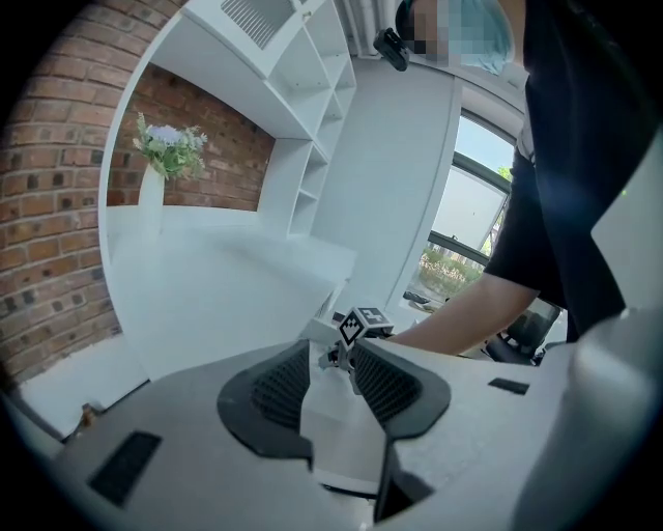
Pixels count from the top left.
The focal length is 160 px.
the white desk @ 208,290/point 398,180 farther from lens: point 398,180
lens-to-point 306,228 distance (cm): 103.9
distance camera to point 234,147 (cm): 57.1
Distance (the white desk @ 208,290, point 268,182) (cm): 72.6
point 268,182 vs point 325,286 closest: point 325,286
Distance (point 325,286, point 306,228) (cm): 72.5
